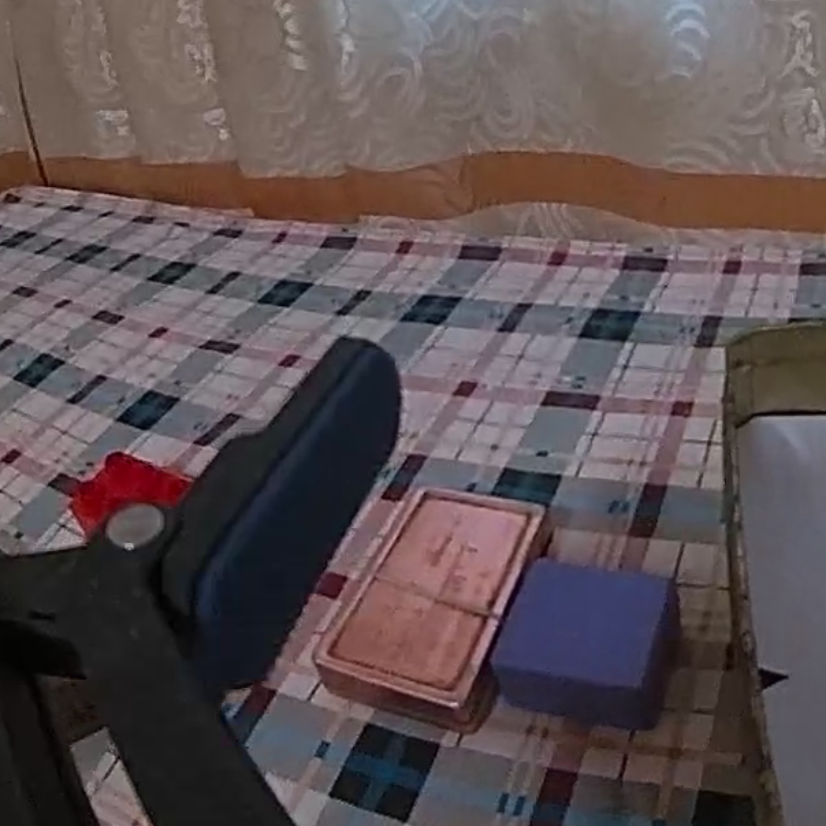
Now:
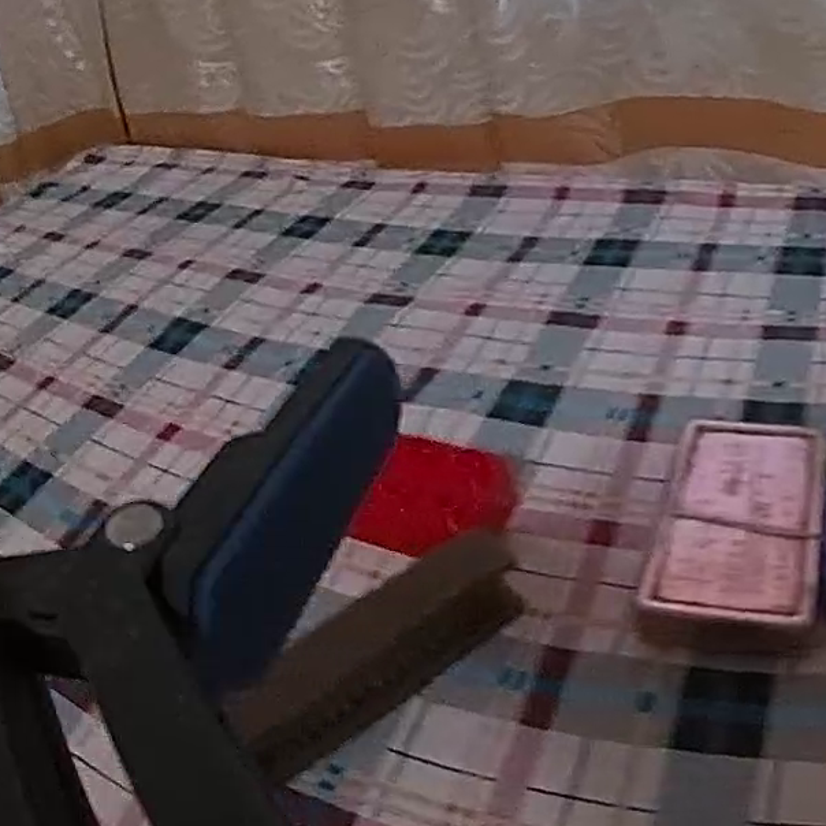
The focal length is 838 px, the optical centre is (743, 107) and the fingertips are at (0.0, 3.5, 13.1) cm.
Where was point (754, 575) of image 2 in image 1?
[426, 647]
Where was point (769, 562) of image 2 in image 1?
[444, 637]
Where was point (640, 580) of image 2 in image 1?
[327, 635]
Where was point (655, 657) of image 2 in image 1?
[340, 709]
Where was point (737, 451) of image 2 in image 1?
[454, 522]
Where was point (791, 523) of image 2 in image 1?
[478, 599]
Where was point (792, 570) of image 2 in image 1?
[463, 648]
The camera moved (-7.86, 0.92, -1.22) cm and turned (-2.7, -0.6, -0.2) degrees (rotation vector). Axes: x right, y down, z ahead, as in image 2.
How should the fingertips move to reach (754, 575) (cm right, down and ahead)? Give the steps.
Match in image 1: (426, 647)
Lens distortion: too large to triangulate
Estimated depth ≈ 18.2 cm
Right of the camera ≈ 0.3 cm
Down from the camera ≈ 11.4 cm
Offset = (right, down, depth) − fingertips = (0.3, 11.4, 18.2) − (0.0, 3.5, 13.1) = (0.3, 7.9, 5.1) cm
Would closing now pinch that exact spot? no
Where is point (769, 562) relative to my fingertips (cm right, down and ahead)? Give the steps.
Match in image 1: (444, 637)
Lens distortion: too large to triangulate
Estimated depth ≈ 18.6 cm
Right of the camera ≈ 0.6 cm
Down from the camera ≈ 11.3 cm
Offset = (right, down, depth) − fingertips = (0.6, 11.3, 18.6) − (0.0, 3.5, 13.1) = (0.6, 7.8, 5.5) cm
Would closing now pinch that exact spot? no
